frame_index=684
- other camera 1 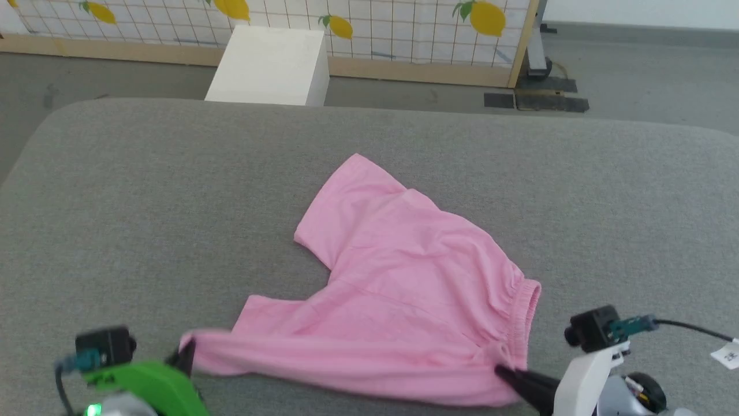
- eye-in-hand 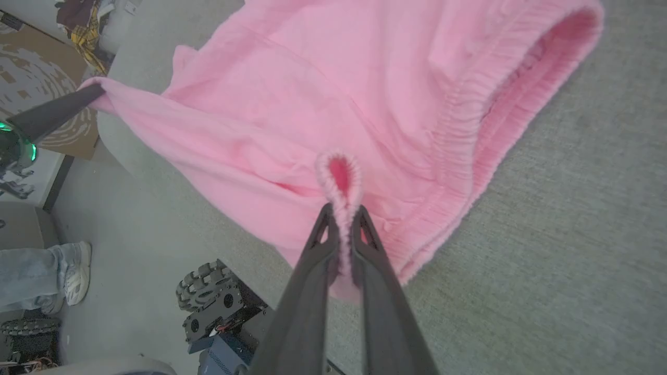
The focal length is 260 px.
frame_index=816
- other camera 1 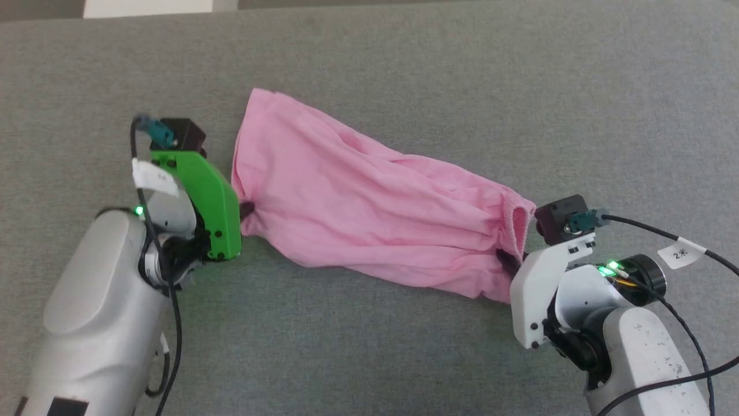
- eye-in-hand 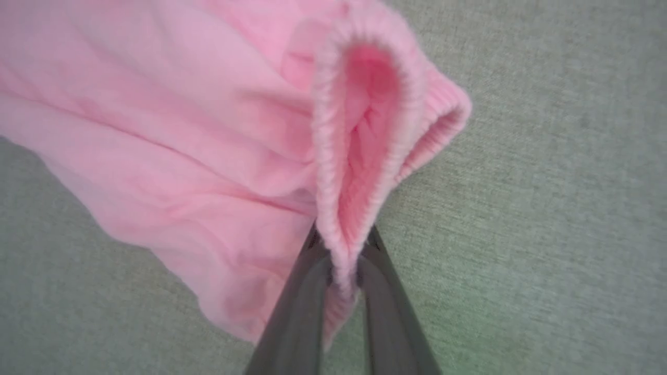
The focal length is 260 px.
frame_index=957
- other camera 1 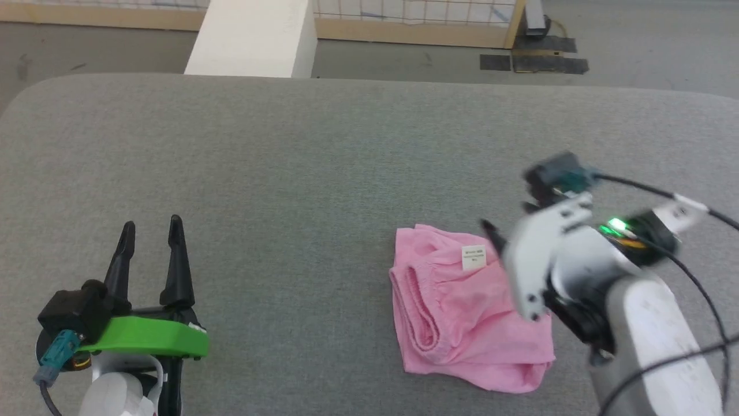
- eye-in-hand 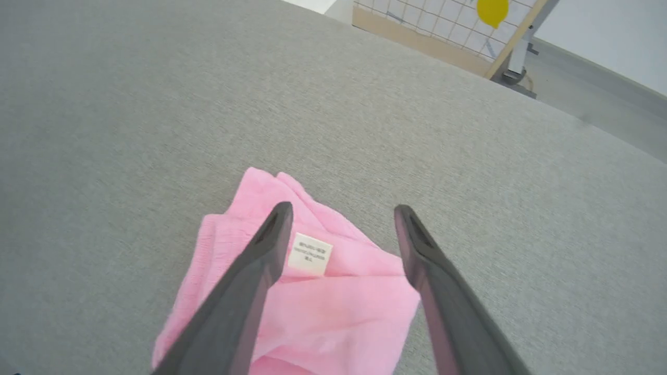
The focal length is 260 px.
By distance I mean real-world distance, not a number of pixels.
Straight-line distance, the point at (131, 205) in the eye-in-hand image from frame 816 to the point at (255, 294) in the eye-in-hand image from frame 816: 2.5 inches.
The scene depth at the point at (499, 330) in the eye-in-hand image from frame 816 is 3.4 inches.
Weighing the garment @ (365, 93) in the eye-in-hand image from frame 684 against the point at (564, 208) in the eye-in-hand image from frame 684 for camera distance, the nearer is the point at (564, 208) in the eye-in-hand image from frame 684.
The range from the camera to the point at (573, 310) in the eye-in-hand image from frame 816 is 3.3 inches.
